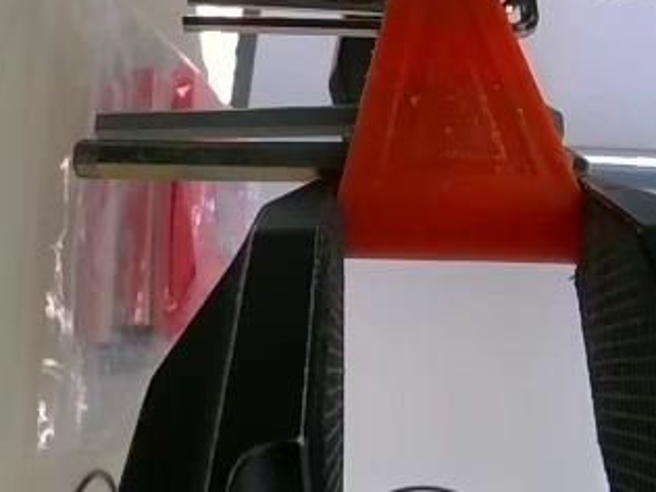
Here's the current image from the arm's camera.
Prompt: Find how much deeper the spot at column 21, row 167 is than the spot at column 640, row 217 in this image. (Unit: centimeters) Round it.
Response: Roughly 32 cm

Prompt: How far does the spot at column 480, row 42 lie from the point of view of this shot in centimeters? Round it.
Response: Roughly 11 cm

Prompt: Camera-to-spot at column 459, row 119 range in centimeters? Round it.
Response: Roughly 10 cm

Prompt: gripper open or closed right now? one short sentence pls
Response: The gripper is open, with a wide gap between its two fingers.

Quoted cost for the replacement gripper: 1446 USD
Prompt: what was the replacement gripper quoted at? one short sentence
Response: The replacement gripper was quoted at 1446 USD.

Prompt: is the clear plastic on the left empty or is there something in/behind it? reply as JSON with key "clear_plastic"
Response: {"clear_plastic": "not empty, red items visible through it"}

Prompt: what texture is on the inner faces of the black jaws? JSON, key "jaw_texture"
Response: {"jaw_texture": "ribbed grid pattern"}

